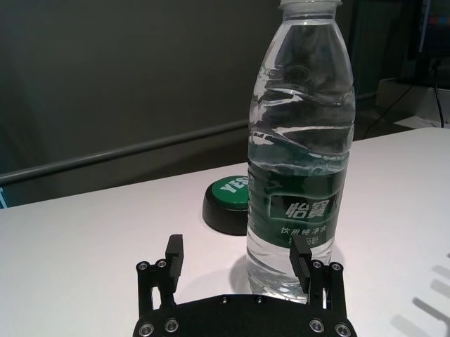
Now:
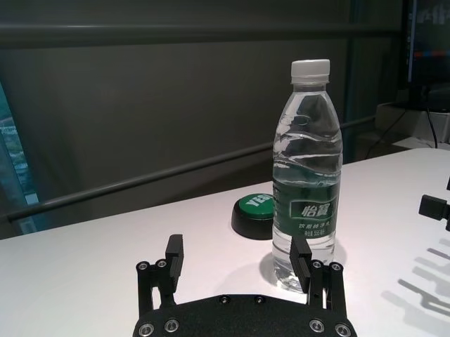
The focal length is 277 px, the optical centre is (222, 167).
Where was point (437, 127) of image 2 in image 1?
[444, 105]
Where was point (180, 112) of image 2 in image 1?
[160, 78]
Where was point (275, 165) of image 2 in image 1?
[250, 139]
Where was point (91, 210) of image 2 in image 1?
[59, 185]
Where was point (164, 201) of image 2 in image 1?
[143, 177]
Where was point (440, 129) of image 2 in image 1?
[447, 108]
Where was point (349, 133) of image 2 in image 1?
hidden
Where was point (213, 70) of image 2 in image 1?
[199, 31]
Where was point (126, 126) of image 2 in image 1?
[97, 92]
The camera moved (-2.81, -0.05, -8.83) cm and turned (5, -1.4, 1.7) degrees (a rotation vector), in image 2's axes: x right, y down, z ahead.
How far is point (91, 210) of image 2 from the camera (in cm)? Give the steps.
Same point in image 1: (59, 185)
Lens distortion: small
With the camera's turn undone = (59, 185) rotated by (-5, 1.4, -1.7) degrees = (67, 214)
Parallax in x = 67 − 91 = -24 px
Pixels from centre = 67 − 222 = -155 px
Depth = (focal length × move right − pixels from centre × move ahead) ÷ parallax = (277 × (-2.81) − (-155) × (-8.83)) ÷ (-24) = (-778.37 − 1368.65) ÷ (-24) = -2147.02 ÷ (-24) = 89.5 cm
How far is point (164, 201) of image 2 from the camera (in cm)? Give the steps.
Same point in image 1: (143, 177)
Lens distortion: small
With the camera's turn undone = (143, 177) rotated by (-5, 1.4, -1.7) degrees = (150, 203)
Parallax in x = 150 − 164 = -14 px
Pixels from centre = 150 − 222 = -72 px
Depth = (focal length × move right − pixels from centre × move ahead) ÷ parallax = (277 × (-2.81) − (-72) × (-8.83)) ÷ (-14) = (-778.37 − 635.76) ÷ (-14) = -1414.13 ÷ (-14) = 101.0 cm
